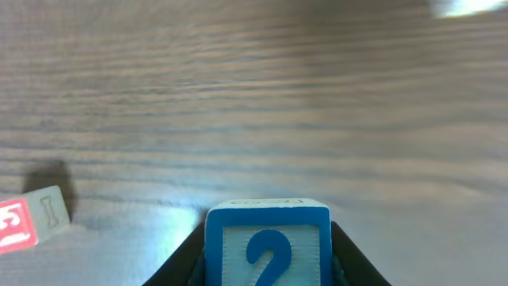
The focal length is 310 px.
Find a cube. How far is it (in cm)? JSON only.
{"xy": [266, 234], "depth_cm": 7.2}
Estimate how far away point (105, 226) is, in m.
0.217
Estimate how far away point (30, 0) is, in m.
0.208
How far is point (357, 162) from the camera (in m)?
0.205
